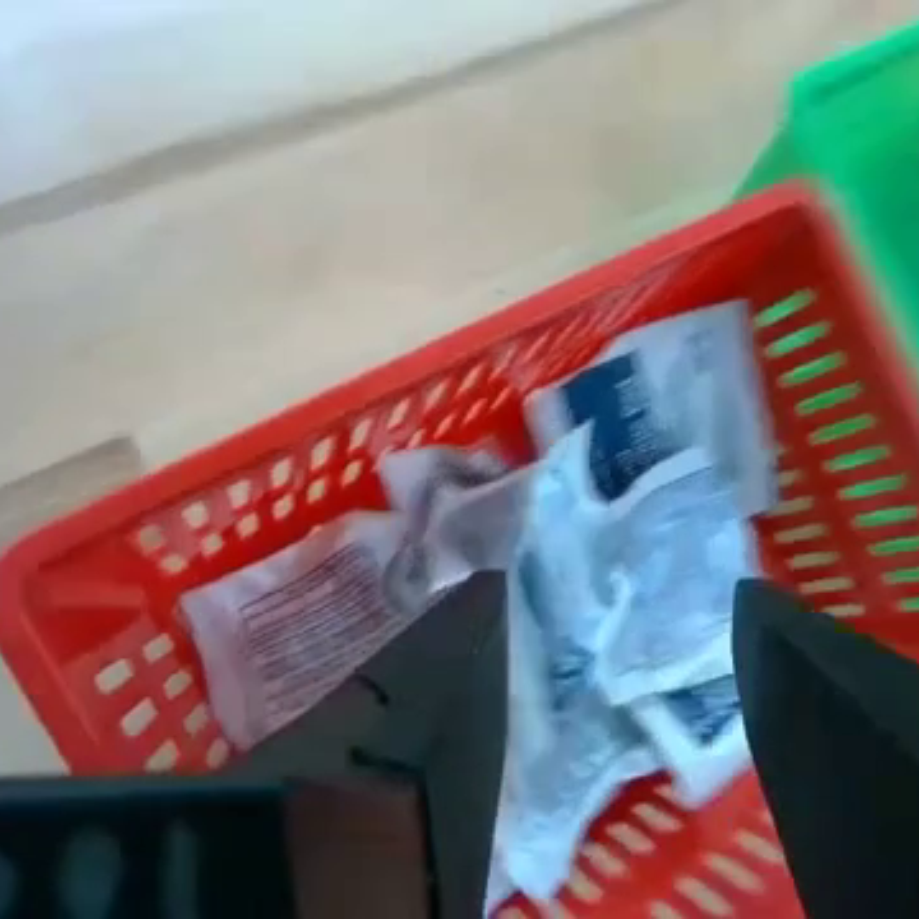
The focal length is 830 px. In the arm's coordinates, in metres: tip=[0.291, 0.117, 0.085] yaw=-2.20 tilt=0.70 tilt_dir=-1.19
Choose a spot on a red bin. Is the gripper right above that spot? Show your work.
Red bin: pixel (116, 677)
Spot straight below the gripper: (458, 628)
Offset right in the picture ≈ -0.063 m
Offset up in the picture ≈ -0.009 m
Picture right, in the arm's axes = (cos(yaw), sin(yaw)) = (cos(-2.20), sin(-2.20)) = (-0.589, -0.808)
Picture up, in the arm's axes = (-sin(yaw), cos(yaw)) = (0.808, -0.589)
Move = offset right * picture right + offset up * picture up = -0.063 * (-0.589, -0.808) + (-0.009) * (0.808, -0.589) = (0.030, 0.056) m
New position = tip + move = (0.291, 0.117) + (0.030, 0.056) = (0.321, 0.173) m
Distance to move = sqrt(0.030^2 + 0.056^2) = 0.064 m
Lined up (within 0.02 m)? 0.064 >= 0.02, so no
